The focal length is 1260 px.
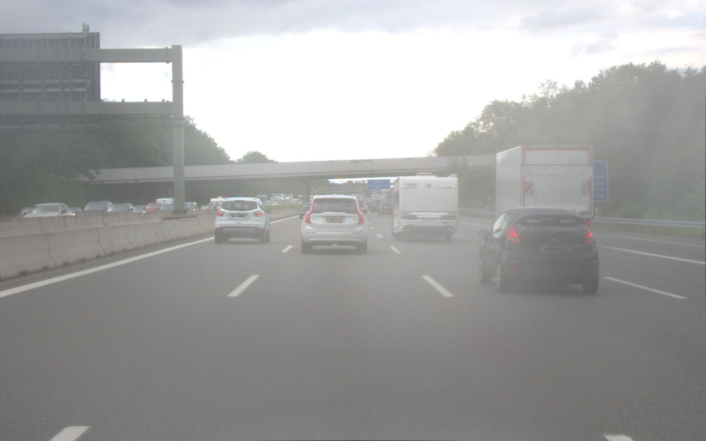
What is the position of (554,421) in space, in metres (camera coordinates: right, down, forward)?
(1.43, 1.43, 8.85)

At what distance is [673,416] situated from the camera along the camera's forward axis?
911cm

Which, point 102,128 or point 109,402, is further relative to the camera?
point 102,128

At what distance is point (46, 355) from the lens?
12323 mm

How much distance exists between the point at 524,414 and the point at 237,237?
3471 cm

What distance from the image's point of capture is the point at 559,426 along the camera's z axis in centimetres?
859

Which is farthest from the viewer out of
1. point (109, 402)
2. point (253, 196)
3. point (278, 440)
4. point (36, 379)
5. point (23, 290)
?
point (253, 196)

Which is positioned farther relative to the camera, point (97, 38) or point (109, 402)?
point (97, 38)

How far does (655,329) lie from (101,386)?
7.47 metres

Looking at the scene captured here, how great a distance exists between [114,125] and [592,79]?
115 ft

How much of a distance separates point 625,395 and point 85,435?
4.34 meters

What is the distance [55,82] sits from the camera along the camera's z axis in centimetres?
7050

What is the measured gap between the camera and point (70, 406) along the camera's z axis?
9.36m

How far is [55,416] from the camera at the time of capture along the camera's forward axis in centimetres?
883

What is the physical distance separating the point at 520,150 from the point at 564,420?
3417 centimetres

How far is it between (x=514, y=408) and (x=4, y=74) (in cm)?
6498

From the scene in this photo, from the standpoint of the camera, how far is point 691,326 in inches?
628

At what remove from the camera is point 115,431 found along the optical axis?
27.3ft

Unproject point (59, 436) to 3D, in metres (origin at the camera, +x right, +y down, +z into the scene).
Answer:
(-1.82, 1.37, 7.88)

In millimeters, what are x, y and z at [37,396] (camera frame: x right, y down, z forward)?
(-2438, 1397, 9818)

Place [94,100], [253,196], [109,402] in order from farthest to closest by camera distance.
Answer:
[94,100] > [253,196] > [109,402]

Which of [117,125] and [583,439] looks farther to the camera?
[117,125]

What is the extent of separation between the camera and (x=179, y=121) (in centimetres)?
7008
